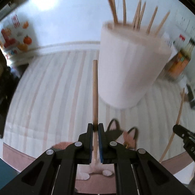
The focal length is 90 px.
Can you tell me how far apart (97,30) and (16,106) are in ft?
1.524

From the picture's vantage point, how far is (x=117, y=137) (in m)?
0.233

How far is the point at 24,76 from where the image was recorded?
0.331 metres

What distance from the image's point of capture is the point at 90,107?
0.897ft

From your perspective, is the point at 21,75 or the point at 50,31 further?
the point at 21,75

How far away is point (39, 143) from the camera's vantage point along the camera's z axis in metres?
0.211

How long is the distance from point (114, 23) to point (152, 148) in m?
0.347

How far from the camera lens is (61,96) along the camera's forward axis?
0.944 feet

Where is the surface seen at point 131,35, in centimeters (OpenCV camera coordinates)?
(5.7, -10.5, 12.2)

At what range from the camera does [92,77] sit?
0.328m

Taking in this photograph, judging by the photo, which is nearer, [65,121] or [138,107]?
[65,121]

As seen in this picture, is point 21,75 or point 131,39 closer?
point 131,39

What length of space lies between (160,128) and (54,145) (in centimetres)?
34.0

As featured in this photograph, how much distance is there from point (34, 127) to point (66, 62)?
0.954 ft

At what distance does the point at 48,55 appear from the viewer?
15.58 inches

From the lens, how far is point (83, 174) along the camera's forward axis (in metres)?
0.180

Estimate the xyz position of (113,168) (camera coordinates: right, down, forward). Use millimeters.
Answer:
(45, 191, 190)
